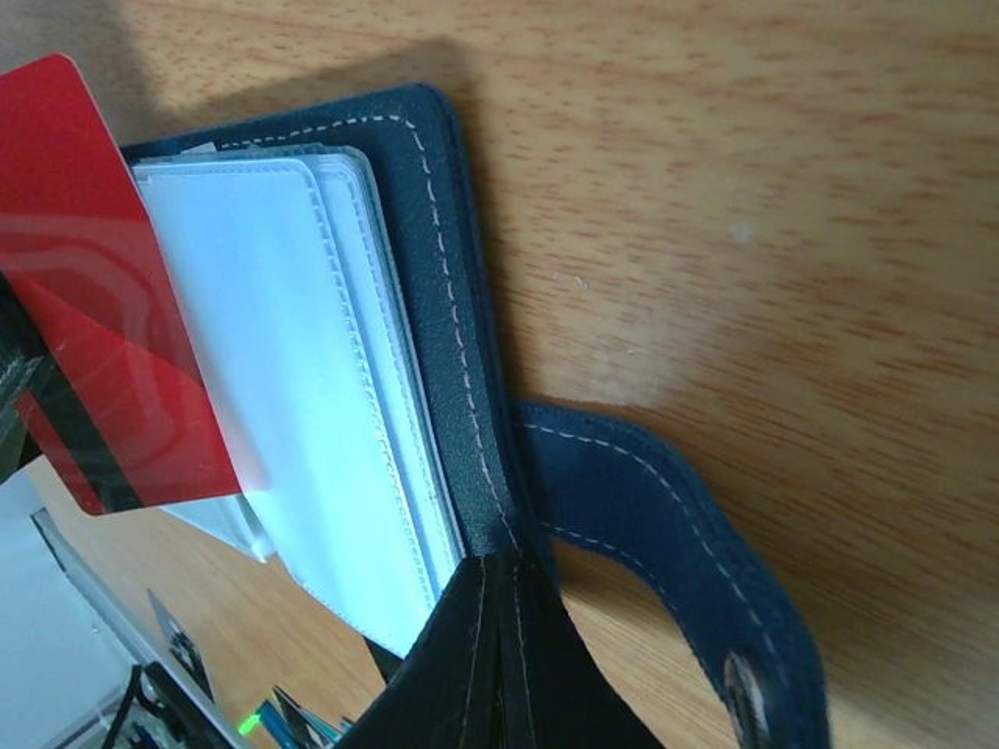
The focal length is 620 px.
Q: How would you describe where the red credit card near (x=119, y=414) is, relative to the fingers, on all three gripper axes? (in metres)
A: Left: 0.080 m, then up: 0.008 m, then forward: 0.040 m
